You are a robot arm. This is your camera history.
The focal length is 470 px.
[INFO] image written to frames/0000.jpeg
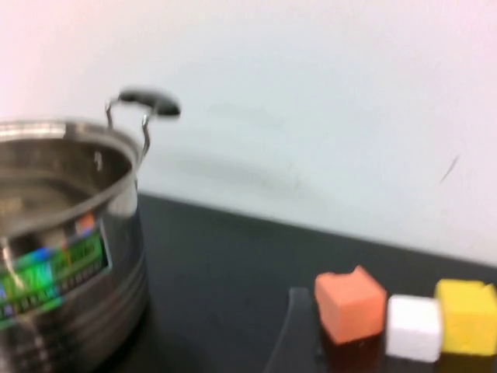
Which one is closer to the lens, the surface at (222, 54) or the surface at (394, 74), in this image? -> The surface at (394, 74)
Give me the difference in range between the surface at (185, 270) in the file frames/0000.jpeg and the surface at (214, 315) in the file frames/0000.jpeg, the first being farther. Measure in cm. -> 5.7 cm
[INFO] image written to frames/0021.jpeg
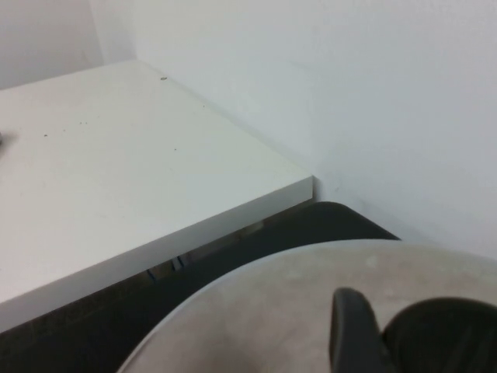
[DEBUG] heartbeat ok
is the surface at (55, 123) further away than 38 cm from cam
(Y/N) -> Y
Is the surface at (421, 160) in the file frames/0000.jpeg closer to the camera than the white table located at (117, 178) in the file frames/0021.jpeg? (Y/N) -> Y
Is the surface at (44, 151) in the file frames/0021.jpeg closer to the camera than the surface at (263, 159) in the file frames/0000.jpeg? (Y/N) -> N
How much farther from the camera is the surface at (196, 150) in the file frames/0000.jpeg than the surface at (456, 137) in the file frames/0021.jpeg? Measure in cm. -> 15.4 cm
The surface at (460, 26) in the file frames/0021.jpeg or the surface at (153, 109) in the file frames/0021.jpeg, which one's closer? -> The surface at (460, 26) in the file frames/0021.jpeg
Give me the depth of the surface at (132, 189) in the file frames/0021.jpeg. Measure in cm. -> 56.3 cm
